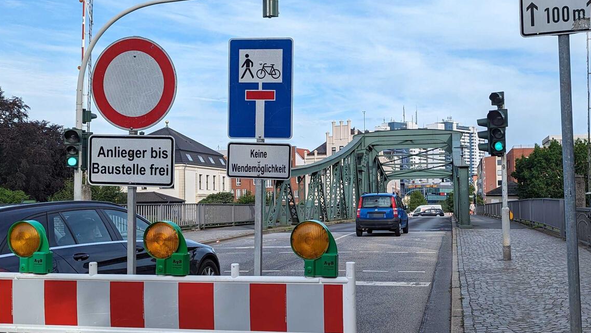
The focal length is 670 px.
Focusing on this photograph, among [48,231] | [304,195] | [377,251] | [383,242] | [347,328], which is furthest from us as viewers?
[304,195]

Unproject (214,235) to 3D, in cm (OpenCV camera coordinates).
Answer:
(-339, 292, 2861)

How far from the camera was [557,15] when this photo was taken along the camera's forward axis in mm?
4654

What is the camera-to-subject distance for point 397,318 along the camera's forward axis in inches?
310

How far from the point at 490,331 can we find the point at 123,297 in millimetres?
4154

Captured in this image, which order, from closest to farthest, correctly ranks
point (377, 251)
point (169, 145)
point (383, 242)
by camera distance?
point (169, 145) < point (377, 251) < point (383, 242)

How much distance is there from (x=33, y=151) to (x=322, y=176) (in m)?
17.0

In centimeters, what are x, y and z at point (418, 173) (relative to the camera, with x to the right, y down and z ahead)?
(1391, 82, 7562)

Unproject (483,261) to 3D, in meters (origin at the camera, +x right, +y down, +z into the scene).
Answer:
(3.94, 1.98, 13.83)

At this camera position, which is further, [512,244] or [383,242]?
[383,242]

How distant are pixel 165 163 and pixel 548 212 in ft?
74.1

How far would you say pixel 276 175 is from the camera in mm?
4524

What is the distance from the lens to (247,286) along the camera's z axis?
11.2 ft

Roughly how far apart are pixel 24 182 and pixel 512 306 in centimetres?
3672

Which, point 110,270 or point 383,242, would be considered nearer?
point 110,270

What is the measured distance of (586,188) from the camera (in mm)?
42559

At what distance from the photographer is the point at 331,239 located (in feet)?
10.7

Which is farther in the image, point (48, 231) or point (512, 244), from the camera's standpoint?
point (512, 244)

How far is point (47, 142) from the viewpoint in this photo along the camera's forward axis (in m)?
40.9

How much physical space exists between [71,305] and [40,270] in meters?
0.26

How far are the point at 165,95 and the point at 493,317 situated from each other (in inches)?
178

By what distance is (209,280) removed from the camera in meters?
3.51

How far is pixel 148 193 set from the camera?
232ft
